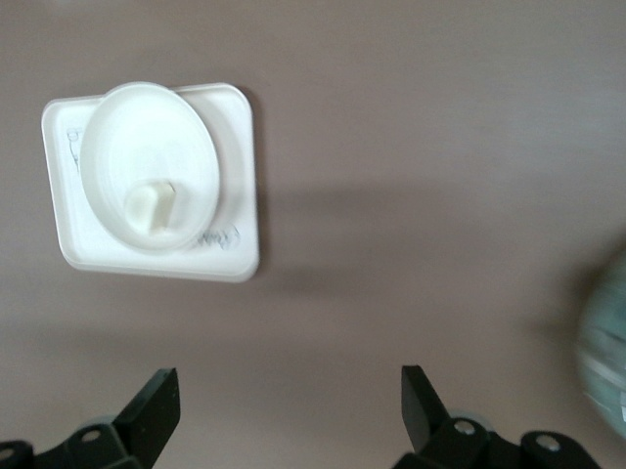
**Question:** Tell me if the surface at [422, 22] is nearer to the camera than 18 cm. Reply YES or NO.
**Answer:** NO.

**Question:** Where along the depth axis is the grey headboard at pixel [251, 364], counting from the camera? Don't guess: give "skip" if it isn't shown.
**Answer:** skip

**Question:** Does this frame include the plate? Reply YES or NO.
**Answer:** YES.

